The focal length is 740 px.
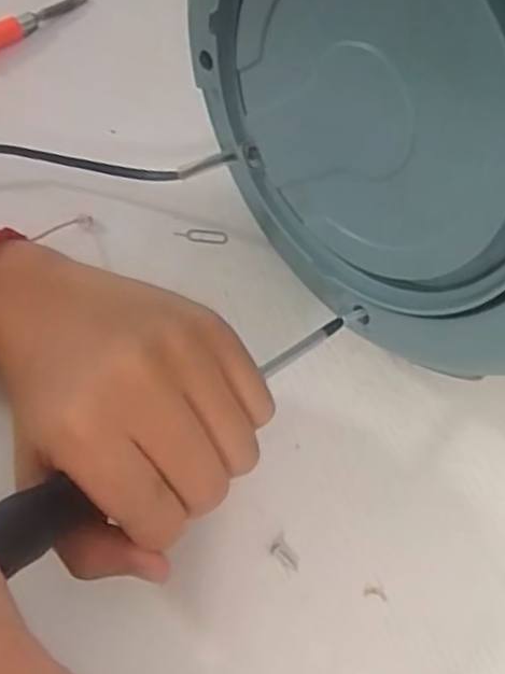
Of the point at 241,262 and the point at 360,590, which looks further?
the point at 241,262

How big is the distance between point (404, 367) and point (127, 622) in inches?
6.82

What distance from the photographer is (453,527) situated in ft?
1.120

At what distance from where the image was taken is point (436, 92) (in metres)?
0.242

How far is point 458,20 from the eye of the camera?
22.6 centimetres

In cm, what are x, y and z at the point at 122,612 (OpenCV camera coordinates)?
(-5.2, 10.9, 30.4)

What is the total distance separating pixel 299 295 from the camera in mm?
388

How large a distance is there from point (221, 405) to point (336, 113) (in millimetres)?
123

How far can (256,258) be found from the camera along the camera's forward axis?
39.8 cm

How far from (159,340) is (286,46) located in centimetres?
13.0

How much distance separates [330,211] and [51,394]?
0.141 metres

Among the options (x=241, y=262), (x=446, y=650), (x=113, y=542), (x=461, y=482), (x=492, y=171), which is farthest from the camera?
(x=241, y=262)

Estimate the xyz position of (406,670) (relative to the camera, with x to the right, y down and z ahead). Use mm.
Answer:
(61, 133, 312)

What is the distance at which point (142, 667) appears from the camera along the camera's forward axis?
0.296m

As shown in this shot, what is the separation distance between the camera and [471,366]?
0.310 meters

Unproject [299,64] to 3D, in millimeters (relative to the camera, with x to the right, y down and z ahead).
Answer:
(19, -109, 291)

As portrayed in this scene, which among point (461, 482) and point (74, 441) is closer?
point (74, 441)

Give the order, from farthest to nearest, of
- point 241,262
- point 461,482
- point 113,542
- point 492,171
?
1. point 241,262
2. point 461,482
3. point 113,542
4. point 492,171

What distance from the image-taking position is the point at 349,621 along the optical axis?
31.9 centimetres

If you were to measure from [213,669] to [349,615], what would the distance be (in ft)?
0.197

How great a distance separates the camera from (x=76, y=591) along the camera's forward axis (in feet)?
0.989

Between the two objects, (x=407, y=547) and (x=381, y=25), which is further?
(x=407, y=547)

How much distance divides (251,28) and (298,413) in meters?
0.174
